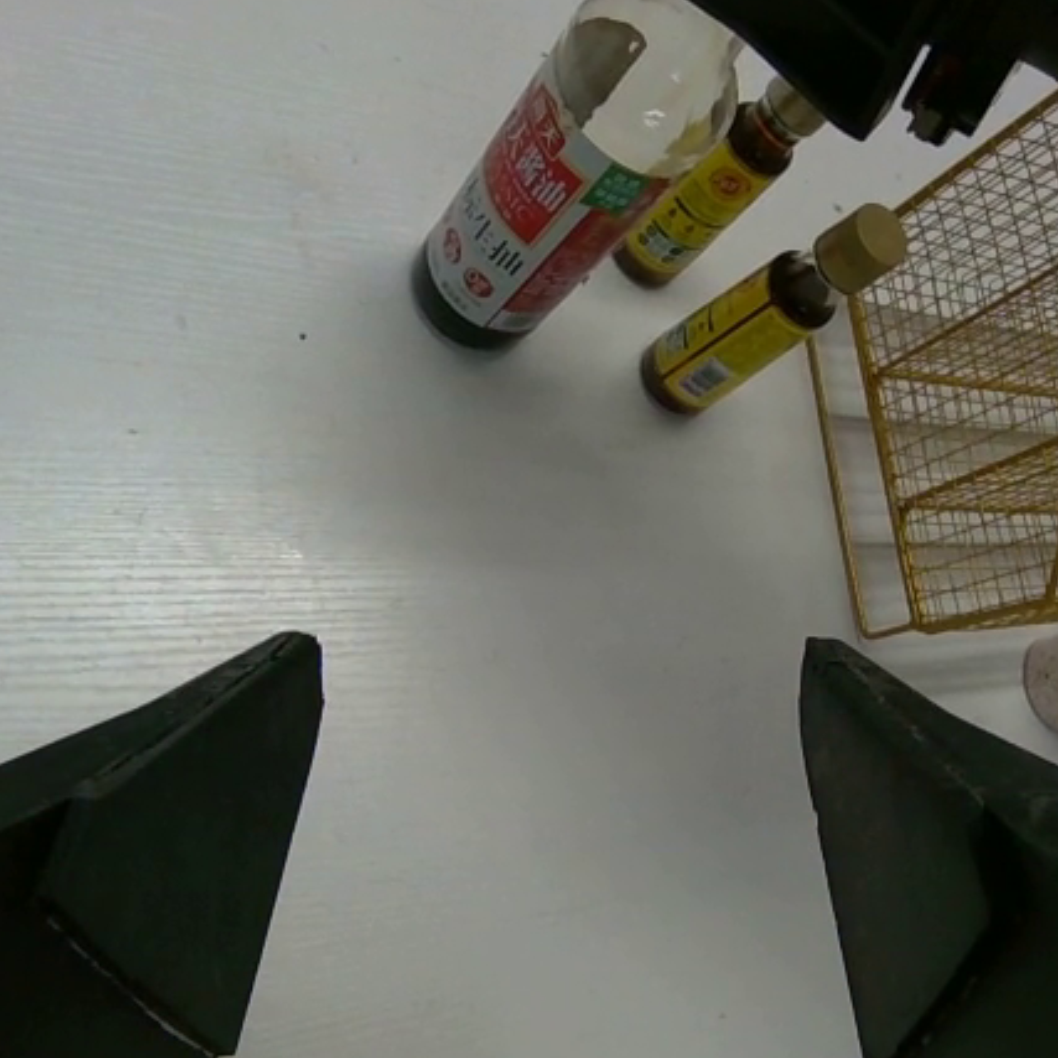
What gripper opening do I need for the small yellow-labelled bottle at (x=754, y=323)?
3.6 cm
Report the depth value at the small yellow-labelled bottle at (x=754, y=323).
43.2 cm
